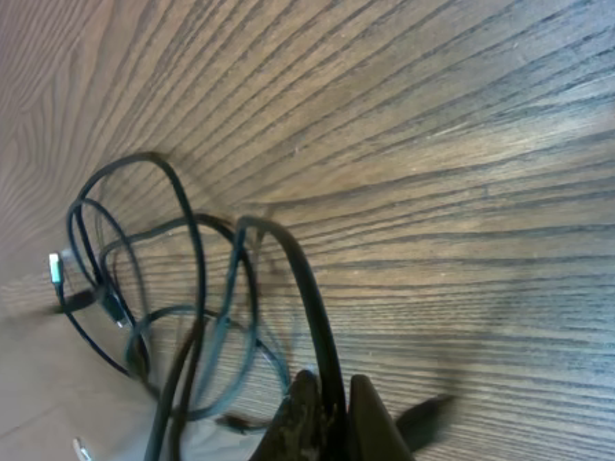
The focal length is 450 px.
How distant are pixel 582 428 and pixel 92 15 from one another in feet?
0.973

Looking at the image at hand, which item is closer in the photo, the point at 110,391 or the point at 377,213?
the point at 377,213

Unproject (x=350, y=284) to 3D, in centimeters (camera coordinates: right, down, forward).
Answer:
(1.9, 2.3, 19.2)

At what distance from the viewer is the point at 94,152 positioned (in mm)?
315

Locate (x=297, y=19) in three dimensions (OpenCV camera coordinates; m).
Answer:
(-0.003, -0.074, 0.158)

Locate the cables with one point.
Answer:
(308, 296)

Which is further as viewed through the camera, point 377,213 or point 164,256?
point 164,256

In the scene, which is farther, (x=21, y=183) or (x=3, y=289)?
(x=3, y=289)

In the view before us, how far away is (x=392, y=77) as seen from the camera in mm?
142

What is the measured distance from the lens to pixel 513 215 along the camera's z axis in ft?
0.430

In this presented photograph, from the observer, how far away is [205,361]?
0.325 m

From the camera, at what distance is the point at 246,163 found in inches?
8.18

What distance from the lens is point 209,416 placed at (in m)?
0.363

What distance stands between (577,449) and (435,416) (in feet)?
0.186

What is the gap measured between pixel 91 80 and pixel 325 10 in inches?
7.39

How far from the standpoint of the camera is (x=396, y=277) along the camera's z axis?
17.2 centimetres

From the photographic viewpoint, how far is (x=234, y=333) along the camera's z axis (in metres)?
0.279

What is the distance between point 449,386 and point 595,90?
12.2 centimetres
